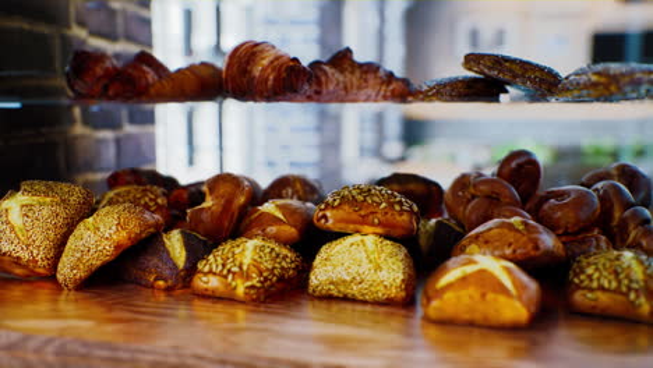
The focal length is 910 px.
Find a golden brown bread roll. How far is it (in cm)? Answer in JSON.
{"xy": [480, 293], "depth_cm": 75.9}
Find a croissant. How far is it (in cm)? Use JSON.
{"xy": [353, 81], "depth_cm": 101.9}
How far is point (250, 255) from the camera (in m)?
0.832
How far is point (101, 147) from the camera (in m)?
1.183
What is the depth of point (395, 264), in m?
0.820
